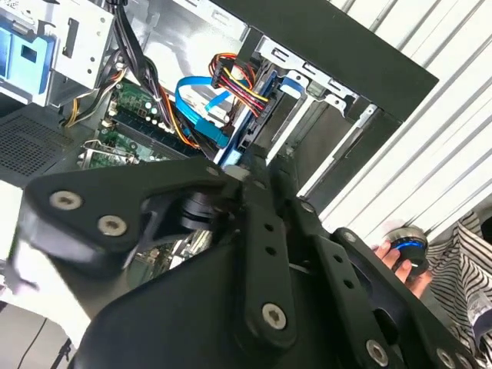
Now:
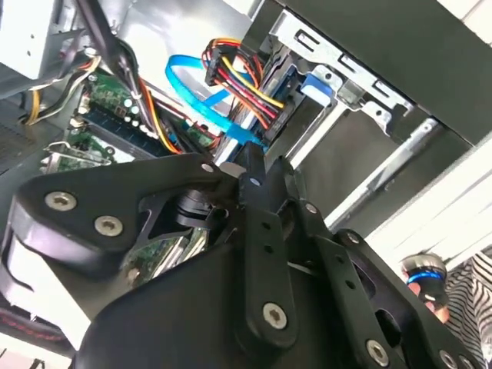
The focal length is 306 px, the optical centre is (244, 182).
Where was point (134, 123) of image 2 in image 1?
[153, 121]
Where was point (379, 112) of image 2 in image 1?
[337, 101]
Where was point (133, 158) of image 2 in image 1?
[152, 152]
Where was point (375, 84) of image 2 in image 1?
[330, 82]
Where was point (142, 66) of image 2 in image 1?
[159, 75]
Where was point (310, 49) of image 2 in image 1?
[283, 60]
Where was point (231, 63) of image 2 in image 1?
[230, 72]
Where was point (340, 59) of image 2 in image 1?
[304, 66]
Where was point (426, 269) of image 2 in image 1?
[409, 240]
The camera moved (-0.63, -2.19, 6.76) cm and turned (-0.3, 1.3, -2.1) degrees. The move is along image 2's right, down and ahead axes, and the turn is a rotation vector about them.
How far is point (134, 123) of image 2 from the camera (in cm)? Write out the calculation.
In image 1: (153, 121)
Lens distortion: small
Corrected for the turn = (153, 121) rotated by (0.3, -1.3, 2.1) degrees = (148, 115)
Shift in x = 148 − 134 = 14 px
Pixels from centre = 148 − 244 = -96 px
Depth = (focal length × move right − pixels from centre × move ahead) ÷ shift = (306 × (-0.63) − (-96) × 6.76) ÷ 14 = (-192.78 − (-648.96)) ÷ 14 = 456.18 ÷ 14 = 32.6 cm
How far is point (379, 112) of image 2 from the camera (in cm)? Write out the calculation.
In image 1: (337, 101)
Lens distortion: small
Corrected for the turn = (337, 101) rotated by (0.3, -1.3, 2.1) degrees = (332, 103)
Shift in x = 332 − 379 = -47 px
Pixels from centre = 332 − 244 = 88 px
Depth = (focal length × move right − pixels from centre × move ahead) ÷ shift = (306 × (-0.63) − 88 × 6.76) ÷ (-47) = (-192.78 − 594.88) ÷ (-47) = -787.66 ÷ (-47) = 16.8 cm
